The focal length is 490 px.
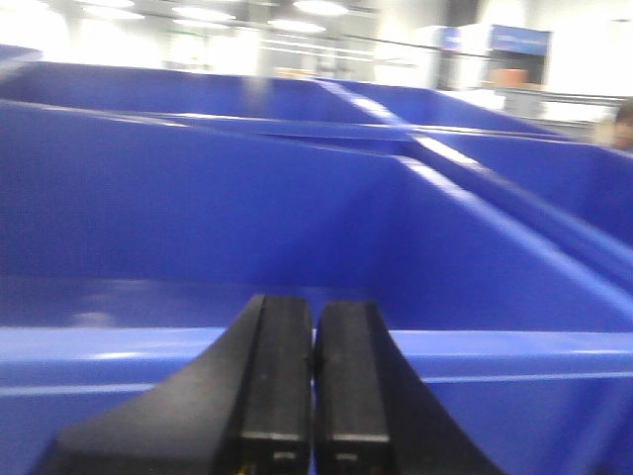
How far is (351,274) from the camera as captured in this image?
55.0 centimetres

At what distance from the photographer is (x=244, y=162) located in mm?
482

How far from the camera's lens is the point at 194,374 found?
3.19 inches

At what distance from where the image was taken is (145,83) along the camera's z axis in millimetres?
976

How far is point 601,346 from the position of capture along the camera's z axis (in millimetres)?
230

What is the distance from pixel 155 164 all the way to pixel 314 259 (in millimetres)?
192

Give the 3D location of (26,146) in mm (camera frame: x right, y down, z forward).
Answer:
(-251, -62, 442)

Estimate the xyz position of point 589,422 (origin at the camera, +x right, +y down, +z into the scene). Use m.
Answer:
(0.149, 0.108, 0.257)

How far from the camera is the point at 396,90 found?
123.2 centimetres

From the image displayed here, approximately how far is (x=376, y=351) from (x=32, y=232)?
1.510 ft

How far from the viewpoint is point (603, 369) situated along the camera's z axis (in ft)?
0.741

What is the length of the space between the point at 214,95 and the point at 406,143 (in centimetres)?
57.7

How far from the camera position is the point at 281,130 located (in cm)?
56.6

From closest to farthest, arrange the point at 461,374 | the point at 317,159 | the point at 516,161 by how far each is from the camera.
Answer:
the point at 461,374 → the point at 317,159 → the point at 516,161

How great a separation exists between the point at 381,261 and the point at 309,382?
0.469 meters

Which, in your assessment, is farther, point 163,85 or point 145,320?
point 163,85

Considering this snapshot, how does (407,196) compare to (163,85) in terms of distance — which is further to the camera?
(163,85)

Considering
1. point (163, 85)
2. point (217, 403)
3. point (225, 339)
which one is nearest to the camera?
point (217, 403)

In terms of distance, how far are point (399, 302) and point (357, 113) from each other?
0.341 meters

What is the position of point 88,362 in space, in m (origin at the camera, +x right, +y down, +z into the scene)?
(-0.077, 0.053, 0.176)

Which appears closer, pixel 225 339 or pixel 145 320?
pixel 225 339

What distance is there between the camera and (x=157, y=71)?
995 mm

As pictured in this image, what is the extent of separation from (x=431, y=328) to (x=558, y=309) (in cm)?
15.2
